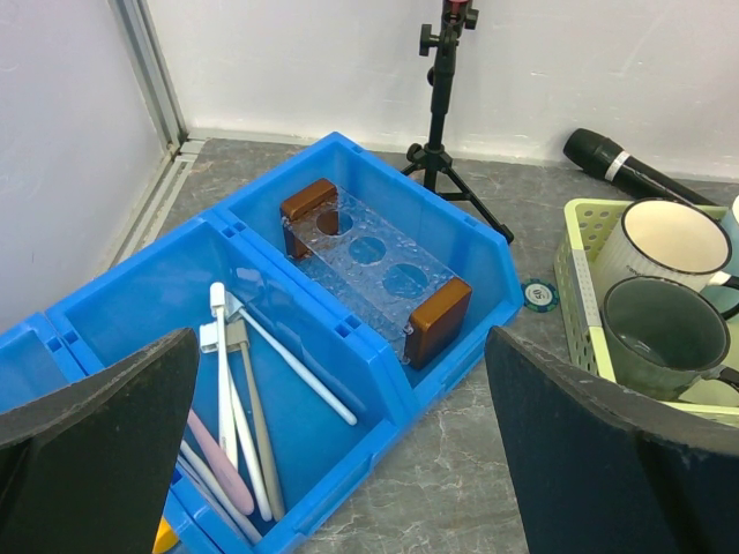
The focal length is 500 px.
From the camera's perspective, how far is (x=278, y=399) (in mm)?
435

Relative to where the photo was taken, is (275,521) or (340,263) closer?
(275,521)

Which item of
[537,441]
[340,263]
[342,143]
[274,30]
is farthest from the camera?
[274,30]

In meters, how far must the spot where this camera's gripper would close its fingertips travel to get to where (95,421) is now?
0.076

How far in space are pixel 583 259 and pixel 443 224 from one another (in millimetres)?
123

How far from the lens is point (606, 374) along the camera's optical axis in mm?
371

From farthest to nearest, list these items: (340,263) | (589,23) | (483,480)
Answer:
1. (589,23)
2. (340,263)
3. (483,480)

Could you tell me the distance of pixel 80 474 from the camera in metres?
0.080

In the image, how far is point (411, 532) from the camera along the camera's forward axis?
1.236ft

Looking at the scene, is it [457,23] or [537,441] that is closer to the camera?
[537,441]

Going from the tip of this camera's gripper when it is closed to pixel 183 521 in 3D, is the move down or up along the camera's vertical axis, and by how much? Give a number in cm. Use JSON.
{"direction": "down", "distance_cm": 11.9}

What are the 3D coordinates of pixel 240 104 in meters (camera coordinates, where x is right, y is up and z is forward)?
(-0.174, 0.232, 0.662)

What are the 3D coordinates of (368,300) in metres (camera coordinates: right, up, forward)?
(-0.001, -0.020, 0.424)

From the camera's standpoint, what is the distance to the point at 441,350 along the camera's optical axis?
454 millimetres

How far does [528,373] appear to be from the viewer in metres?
0.116

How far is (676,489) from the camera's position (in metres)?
0.066

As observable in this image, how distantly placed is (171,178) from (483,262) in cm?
42.9

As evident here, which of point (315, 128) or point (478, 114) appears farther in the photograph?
point (315, 128)

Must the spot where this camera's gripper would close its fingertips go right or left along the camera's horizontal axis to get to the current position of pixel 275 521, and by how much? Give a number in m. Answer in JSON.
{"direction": "left", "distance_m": 0.063}

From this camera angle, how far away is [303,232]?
1.531 feet

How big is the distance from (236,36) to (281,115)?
11.3 centimetres

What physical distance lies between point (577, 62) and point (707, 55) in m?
0.130

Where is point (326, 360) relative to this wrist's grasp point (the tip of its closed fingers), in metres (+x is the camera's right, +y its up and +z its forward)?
(-0.027, -0.049, 0.255)

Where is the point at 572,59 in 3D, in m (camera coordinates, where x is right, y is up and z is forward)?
(0.226, 0.243, 0.566)

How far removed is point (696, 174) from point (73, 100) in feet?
2.433

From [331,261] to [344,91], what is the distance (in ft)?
0.943

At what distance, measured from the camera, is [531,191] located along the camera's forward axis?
60.9 centimetres
